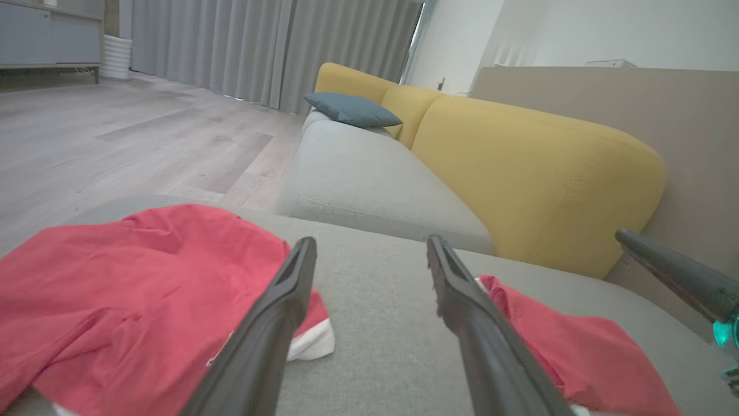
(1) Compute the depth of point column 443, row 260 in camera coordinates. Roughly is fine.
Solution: 0.1 meters
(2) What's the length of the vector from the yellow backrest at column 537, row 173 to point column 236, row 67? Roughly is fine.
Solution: 3.6 meters
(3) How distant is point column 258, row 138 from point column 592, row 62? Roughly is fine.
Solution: 2.0 meters
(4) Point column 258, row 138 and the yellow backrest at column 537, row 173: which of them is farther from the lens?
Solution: point column 258, row 138
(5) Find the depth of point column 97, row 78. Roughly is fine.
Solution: 2.2 meters
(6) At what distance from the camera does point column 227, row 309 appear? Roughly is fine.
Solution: 0.2 meters
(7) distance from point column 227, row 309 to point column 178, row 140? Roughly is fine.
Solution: 1.8 meters
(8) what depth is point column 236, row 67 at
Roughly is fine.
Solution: 3.2 meters
